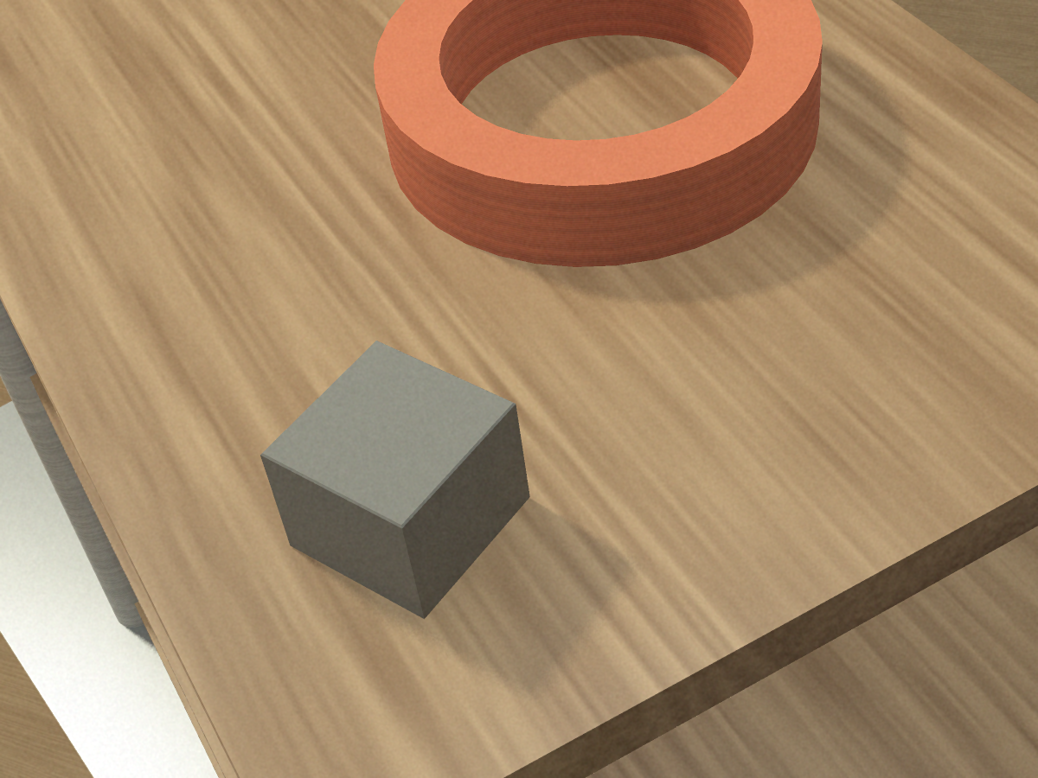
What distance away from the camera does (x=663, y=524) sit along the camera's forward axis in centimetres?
31.8

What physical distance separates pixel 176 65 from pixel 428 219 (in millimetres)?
104

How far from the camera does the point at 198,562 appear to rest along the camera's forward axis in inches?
12.75

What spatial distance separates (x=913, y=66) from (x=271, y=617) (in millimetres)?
218

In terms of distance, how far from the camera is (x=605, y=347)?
354 millimetres

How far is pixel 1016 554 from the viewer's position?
46.6 cm

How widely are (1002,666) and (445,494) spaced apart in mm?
212

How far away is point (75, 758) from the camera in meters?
1.70

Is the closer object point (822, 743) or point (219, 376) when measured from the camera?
point (219, 376)

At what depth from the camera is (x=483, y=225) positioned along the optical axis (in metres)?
0.37

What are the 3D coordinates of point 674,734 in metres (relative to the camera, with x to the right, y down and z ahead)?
(0.042, 0.093, 0.437)

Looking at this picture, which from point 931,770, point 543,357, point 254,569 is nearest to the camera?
point 254,569

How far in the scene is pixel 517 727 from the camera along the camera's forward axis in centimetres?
29.0

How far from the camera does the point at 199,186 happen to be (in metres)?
0.41

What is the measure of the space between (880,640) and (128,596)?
32.6 centimetres

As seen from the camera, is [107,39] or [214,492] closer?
[214,492]

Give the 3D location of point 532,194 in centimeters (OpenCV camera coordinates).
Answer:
(0.3, -4.3, 35.9)
